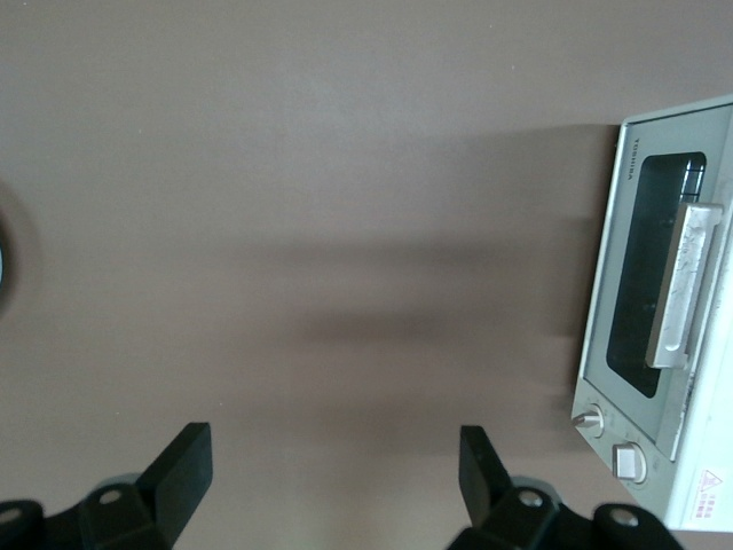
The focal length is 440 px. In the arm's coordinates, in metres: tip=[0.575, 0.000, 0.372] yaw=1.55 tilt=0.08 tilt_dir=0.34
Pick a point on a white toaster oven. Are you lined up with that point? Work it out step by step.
White toaster oven: at (653, 407)
Spot straight below the gripper: (355, 256)
Error right in the image ≈ 0.272 m
Error up in the image ≈ -0.122 m
Image right, in the arm's axes = (cos(yaw), sin(yaw)) = (cos(1.55), sin(1.55)) = (0.021, 1.000)
Image up, in the arm's axes = (-sin(yaw), cos(yaw)) = (-1.000, 0.021)
Move = error right × image right + error up × image up = 0.272 × (0.021, 1.000) + (-0.122) × (-1.000, 0.021) = (0.128, 0.269) m
Target = tip + move = (0.575, 0.000) + (0.128, 0.269) = (0.703, 0.269) m
Distance to move = √(0.128² + 0.269²) = 0.298 m
Lined up (within 0.02 m)? 0.298 ≥ 0.02, so no
